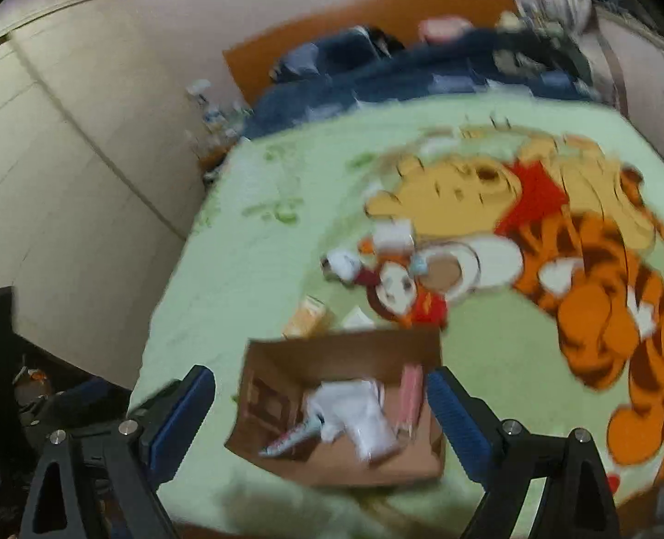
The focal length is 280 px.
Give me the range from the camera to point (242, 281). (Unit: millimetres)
606 mm from the camera.
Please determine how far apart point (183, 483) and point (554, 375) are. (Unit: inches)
Approximately 25.9 in.
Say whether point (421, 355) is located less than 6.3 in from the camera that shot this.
nope
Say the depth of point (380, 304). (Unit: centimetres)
About 46.9 cm from the camera.
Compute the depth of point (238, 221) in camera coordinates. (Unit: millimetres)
Estimated at 745 mm.
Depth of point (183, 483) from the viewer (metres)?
It's roughly 0.366 m from the lens.
